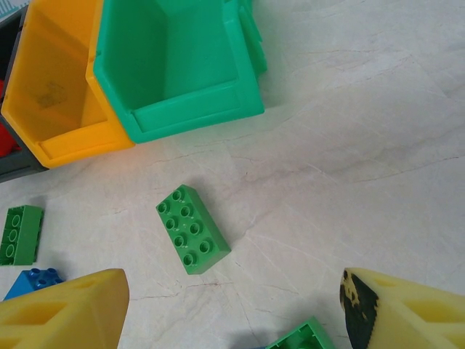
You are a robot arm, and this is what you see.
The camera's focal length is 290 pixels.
- Out of the blue lego at x=31, y=280 and the green brick at x=309, y=336, which is farther from where the gripper's fingertips are?
= blue lego
- Distance check: which is closer to the gripper's fingertips, the green lego at x=199, y=243 or the orange bin at x=60, y=113?
= green lego
